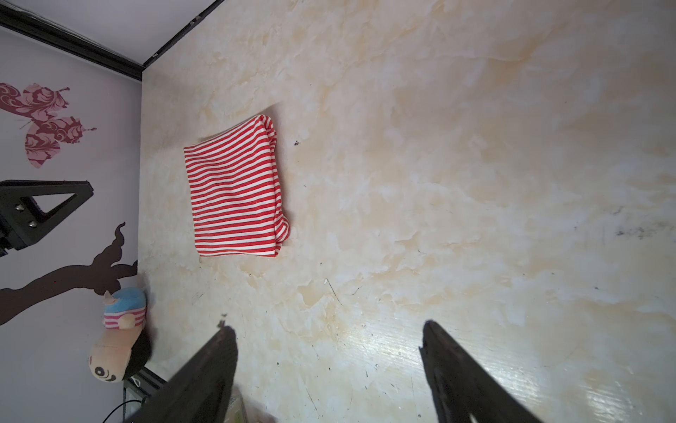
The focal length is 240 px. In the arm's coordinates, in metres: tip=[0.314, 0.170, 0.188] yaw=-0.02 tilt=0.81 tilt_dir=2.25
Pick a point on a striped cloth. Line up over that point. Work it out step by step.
Striped cloth: pixel (240, 221)
Going straight down, the gripper lands at: (423, 272)
Offset right in the picture ≈ -0.261 m
Offset up in the picture ≈ 0.054 m
Picture right, in the arm's axes = (cos(yaw), sin(yaw)) = (cos(-0.02), sin(-0.02)) = (1.000, -0.020)
Picture up, in the arm's axes = (-sin(yaw), cos(yaw)) = (0.020, 1.000)
Move = offset right * picture right + offset up * picture up = -0.261 * (1.000, -0.020) + 0.054 * (0.020, 1.000) = (-0.260, 0.059) m
New position = tip + move = (0.314, 0.170) + (-0.260, 0.059) = (0.054, 0.229) m
Length of the move = sqrt((-0.260)^2 + 0.059^2) = 0.267 m
Lined up to begin with (within 0.02 m)? 0.267 >= 0.02, so no
